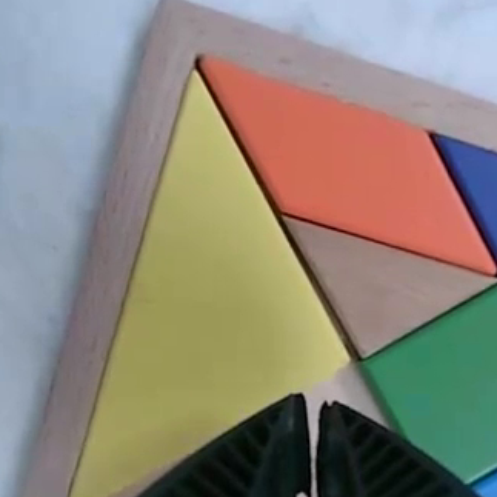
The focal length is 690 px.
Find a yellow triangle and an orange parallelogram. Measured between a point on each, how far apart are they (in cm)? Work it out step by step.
Yellow triangle: pixel (206, 316), depth ≈ 15.4 cm
Orange parallelogram: pixel (345, 163), depth ≈ 15.2 cm
Difference across the image ≈ 4.5 cm
Depth difference = 15.4 − 15.2 = 0.2 cm
Straight-line distance = √(difference across the image² + depth difference²) = √(4.5² + 0.2²) = 4.5 cm
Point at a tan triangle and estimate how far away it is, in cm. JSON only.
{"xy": [391, 288], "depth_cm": 15.3}
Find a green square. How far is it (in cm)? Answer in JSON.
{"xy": [470, 388], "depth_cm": 15.4}
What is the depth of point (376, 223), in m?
0.152
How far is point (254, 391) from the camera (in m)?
0.155
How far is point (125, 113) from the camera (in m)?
0.154
